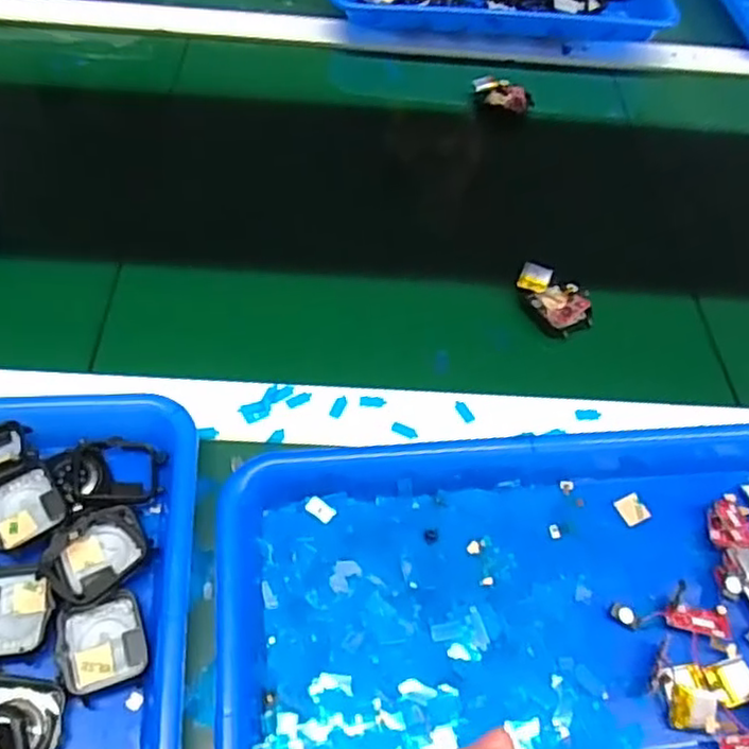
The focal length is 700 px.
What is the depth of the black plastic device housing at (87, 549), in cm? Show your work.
Opposite edges: (49, 584), (142, 524)
Physical size ≈ 5.4 cm
Size in the image = sqrt((142 - 49)^2 + (584 - 524)^2) = 111 px
Distance from the camera = focal length * physical size / size in the image = 700 * 5.4 / 111 = 34.1 cm
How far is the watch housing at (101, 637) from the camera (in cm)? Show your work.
Opposite edges: (56, 660), (144, 631)
Physical size ≈ 4.3 cm
Size in the image = sqrt((144 - 56)^2 + (660 - 631)^2) = 93 px
Distance from the camera = focal length * physical size / size in the image = 700 * 4.3 / 93 = 32.4 cm
